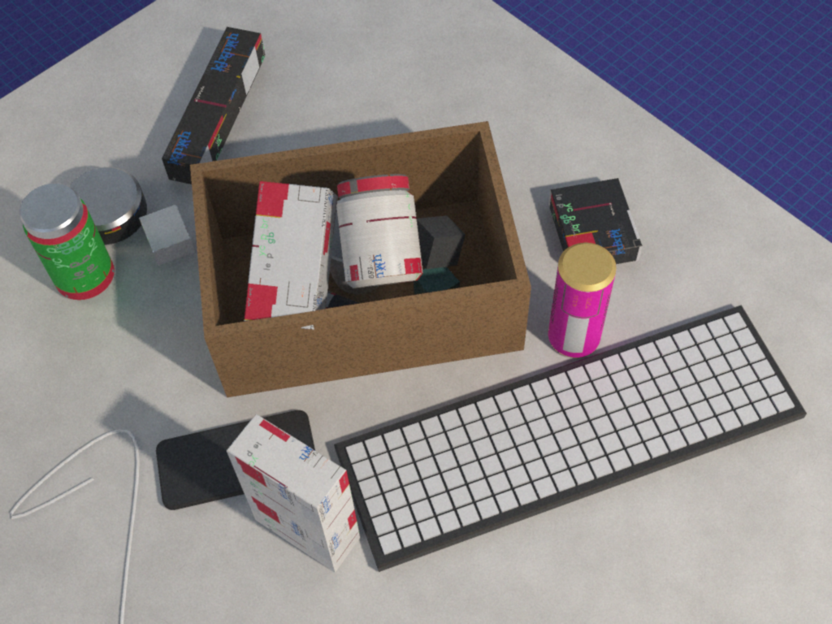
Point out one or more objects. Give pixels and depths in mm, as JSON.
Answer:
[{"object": "can", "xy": [112, 201], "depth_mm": 1210}]

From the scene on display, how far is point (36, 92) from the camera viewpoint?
1339 millimetres

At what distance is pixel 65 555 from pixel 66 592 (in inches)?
1.40

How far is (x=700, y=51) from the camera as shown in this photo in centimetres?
254.6

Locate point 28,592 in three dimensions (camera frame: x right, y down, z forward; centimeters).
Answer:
(-35.1, 25.4, 103.1)

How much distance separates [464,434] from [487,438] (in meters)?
0.022

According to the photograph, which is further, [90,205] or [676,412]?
[90,205]

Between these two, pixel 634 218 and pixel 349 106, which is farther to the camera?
pixel 349 106

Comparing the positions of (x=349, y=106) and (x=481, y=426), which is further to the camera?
(x=349, y=106)

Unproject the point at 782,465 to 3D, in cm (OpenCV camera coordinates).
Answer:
(34.6, 14.5, 107.4)

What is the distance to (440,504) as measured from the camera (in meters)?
1.045

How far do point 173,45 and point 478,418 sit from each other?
0.619m

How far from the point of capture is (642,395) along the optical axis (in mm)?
1097

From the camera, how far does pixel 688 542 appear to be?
1.038 metres

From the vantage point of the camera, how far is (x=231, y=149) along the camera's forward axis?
1287 millimetres

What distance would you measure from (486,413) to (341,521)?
19.6 centimetres

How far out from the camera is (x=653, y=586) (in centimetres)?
101.8

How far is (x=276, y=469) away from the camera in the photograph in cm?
91.2
